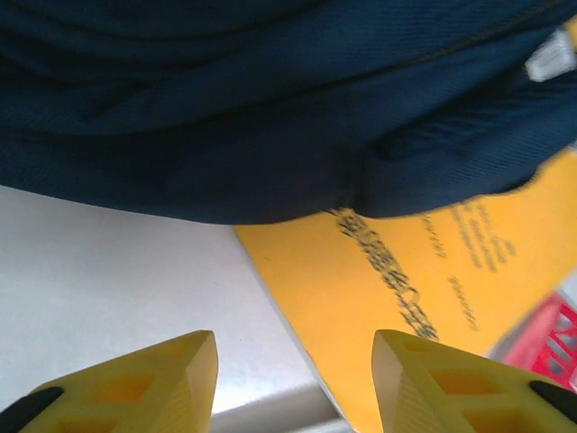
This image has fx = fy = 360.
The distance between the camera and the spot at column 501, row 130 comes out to 8.9 centimeters.
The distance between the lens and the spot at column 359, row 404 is 14.5 centimeters.
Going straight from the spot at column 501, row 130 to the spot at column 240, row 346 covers 11.9 centimeters.
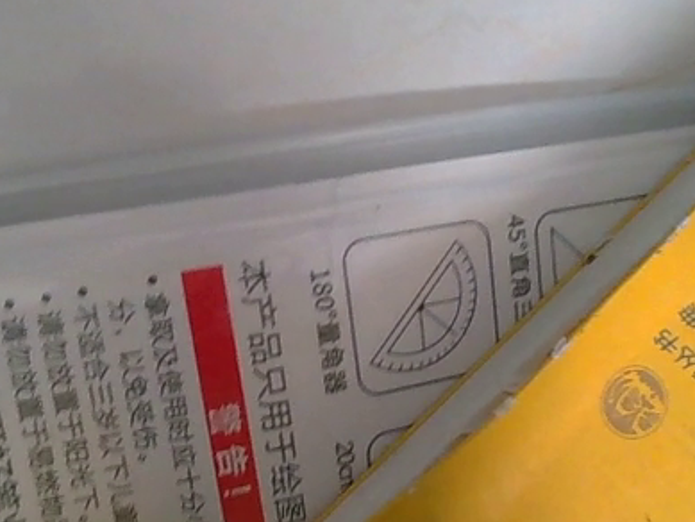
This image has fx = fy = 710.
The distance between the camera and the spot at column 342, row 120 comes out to 10.7 centimeters.
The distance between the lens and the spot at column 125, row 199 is 9.7 centimeters.
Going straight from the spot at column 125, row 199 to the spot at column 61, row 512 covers 4.6 centimeters.
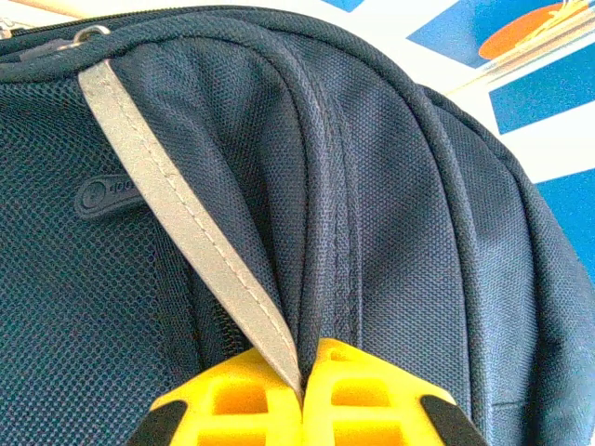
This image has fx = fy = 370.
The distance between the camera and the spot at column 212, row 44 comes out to 9.4 centimeters.
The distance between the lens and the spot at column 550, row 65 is 66.9 centimeters.
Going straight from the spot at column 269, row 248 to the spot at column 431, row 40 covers 62.8 centimeters.
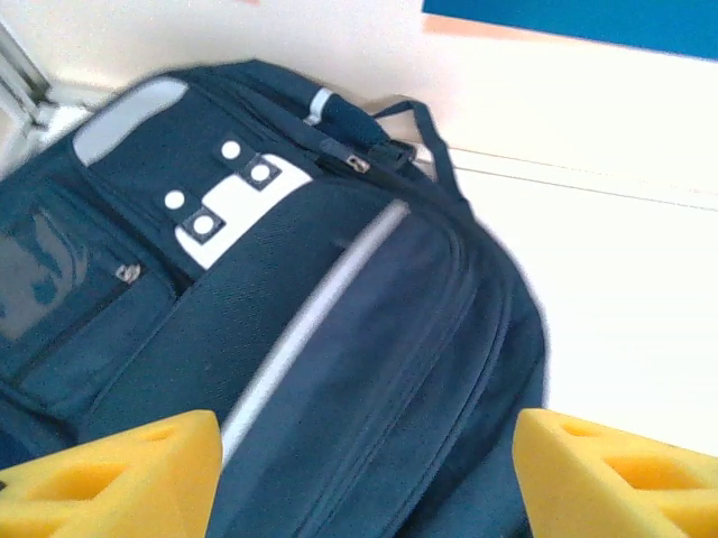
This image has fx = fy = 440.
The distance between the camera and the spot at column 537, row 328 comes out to 29.9 centimeters.
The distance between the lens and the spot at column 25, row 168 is 33.4 centimeters.
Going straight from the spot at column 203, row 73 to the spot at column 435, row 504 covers 36.9 centimeters.
